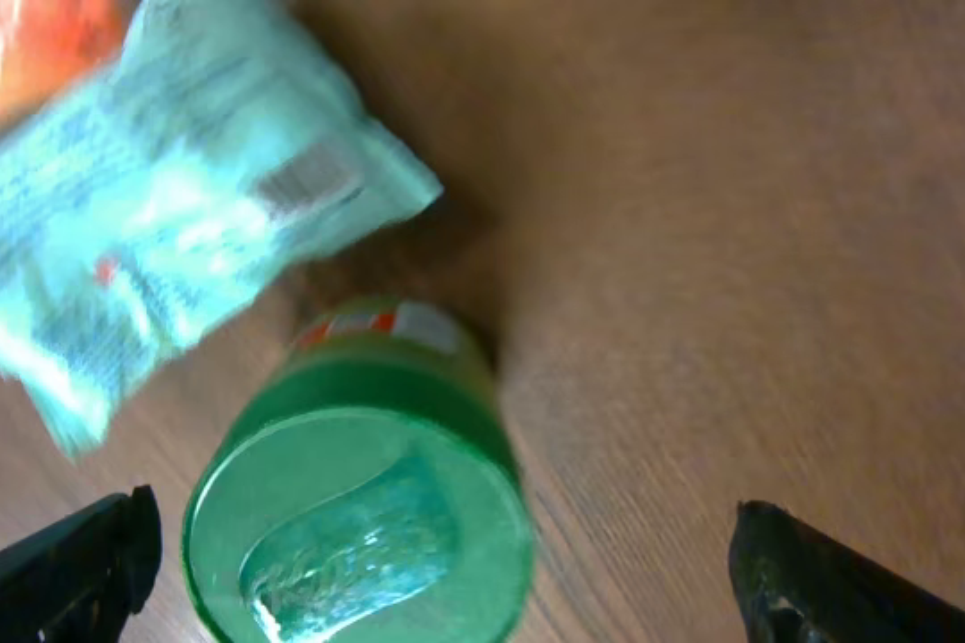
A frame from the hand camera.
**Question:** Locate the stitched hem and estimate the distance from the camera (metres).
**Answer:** I don't see any stitched hem in this image.

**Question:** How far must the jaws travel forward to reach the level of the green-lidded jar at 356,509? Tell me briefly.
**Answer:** 0.007 m from the fingertips.

